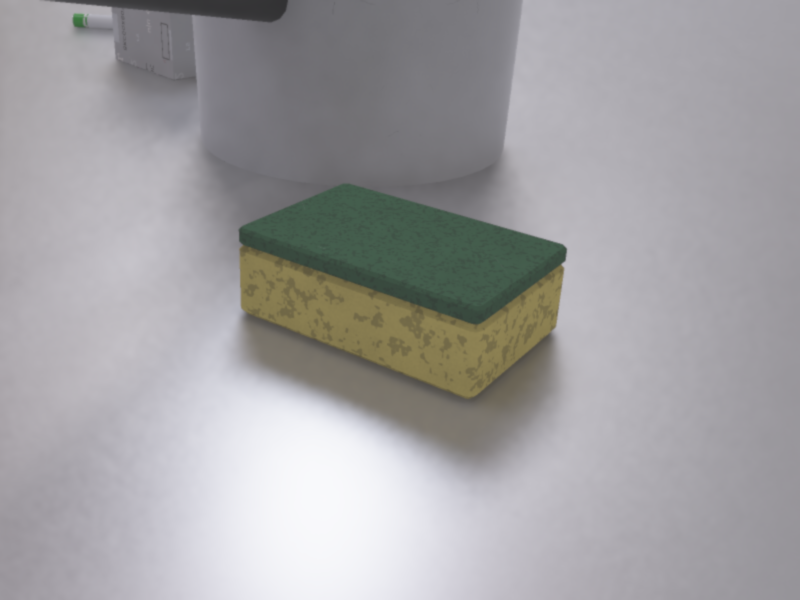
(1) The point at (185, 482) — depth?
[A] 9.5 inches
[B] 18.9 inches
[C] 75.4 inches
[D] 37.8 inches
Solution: A
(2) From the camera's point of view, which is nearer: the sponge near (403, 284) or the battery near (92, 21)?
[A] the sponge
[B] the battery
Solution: A
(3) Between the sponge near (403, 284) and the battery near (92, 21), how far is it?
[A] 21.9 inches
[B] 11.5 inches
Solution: A
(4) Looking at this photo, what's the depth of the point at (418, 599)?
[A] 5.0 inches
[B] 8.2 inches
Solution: B
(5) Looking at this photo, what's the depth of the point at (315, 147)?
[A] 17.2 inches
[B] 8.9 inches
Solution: A
